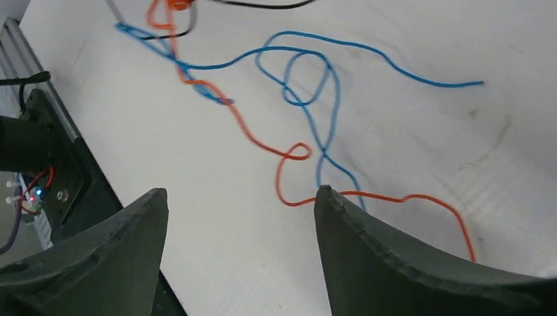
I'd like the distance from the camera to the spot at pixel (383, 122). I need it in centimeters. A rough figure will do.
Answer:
23 centimeters
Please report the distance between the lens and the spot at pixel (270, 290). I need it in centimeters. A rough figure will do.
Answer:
25 centimeters
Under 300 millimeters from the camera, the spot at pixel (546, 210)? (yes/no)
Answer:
Yes
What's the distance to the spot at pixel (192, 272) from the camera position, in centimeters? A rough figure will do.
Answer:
29 centimeters
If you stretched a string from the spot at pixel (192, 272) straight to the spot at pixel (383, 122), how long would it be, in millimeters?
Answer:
181 millimeters
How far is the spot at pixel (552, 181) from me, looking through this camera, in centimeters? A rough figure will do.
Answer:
18 centimeters
